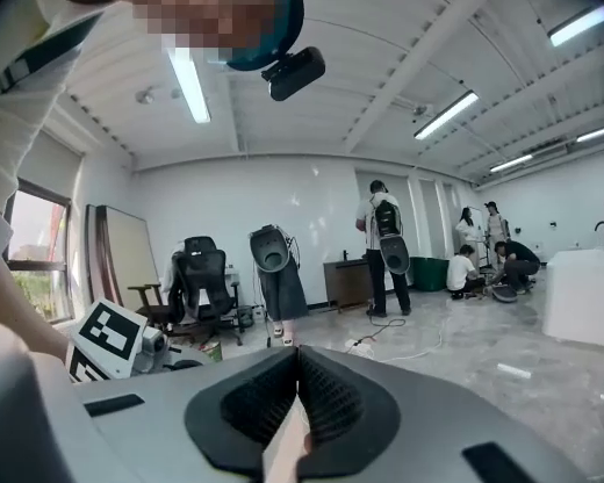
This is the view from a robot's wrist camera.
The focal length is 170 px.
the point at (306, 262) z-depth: 9.5 feet.
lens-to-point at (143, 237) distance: 7.3 feet.
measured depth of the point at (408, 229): 12.1 feet.
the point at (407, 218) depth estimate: 12.2 feet.
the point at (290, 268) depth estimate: 5.1 feet.
